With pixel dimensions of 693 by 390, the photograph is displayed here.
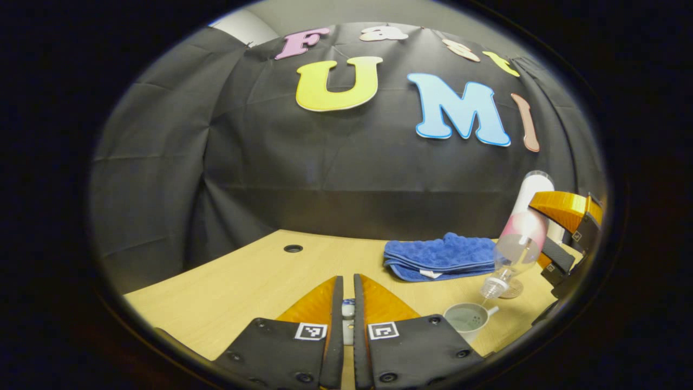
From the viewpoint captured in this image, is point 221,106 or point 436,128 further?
point 221,106

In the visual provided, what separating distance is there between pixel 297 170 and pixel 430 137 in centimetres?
44.1

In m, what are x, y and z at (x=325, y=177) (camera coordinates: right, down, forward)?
(-0.065, -0.071, 0.530)

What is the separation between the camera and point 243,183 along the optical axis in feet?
1.87

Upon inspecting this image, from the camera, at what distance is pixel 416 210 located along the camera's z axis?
49.7 cm

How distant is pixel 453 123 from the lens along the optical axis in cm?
43.1

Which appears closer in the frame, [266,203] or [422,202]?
[422,202]

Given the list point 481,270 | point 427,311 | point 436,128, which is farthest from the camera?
point 436,128

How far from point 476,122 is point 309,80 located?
625 millimetres

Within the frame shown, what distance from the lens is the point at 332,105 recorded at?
0.49 metres

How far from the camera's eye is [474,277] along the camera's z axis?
267mm

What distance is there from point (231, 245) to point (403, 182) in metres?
0.70

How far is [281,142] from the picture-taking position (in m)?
0.54

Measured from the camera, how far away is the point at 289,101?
522mm

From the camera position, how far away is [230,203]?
57.3cm

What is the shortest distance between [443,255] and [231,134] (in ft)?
2.78

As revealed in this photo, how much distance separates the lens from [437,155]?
1.516 ft

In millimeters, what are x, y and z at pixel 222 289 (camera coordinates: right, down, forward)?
(-221, 187, 210)

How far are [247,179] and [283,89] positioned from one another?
426 millimetres

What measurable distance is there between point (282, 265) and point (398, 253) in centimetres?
26.2

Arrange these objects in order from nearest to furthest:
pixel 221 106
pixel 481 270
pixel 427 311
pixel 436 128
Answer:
pixel 427 311 → pixel 481 270 → pixel 436 128 → pixel 221 106

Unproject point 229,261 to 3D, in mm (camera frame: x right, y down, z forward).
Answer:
(-273, 172, 315)

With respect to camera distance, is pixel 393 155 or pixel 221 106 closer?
pixel 393 155
